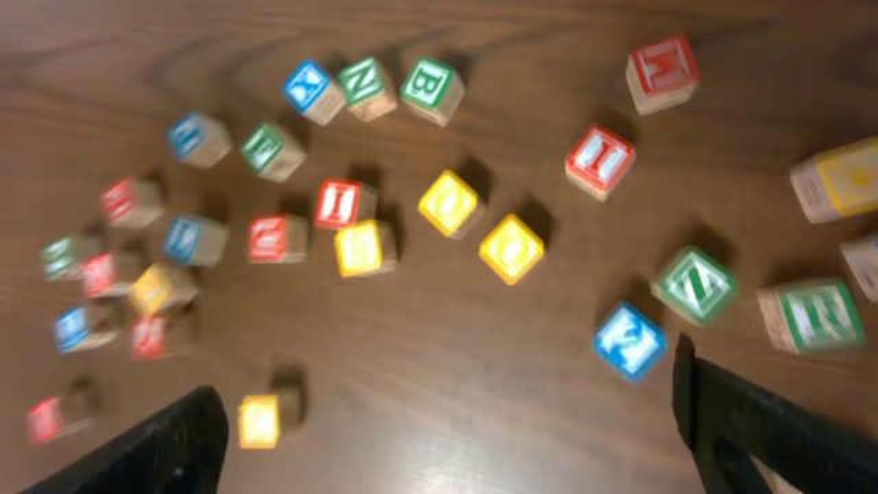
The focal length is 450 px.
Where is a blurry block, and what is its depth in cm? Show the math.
Pixel: (162, 287)
Opposite edges: (149, 267), (172, 306)
Span in the image = √((172 − 149)² + (306 − 267)²) = 45 px
Actual span ≈ 3.6 cm
Depth = focal length × actual span ÷ span in the image = 450 × 3.6 ÷ 45 = 36.0 cm
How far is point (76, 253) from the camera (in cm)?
39.3
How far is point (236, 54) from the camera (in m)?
0.385
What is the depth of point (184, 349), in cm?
37.1
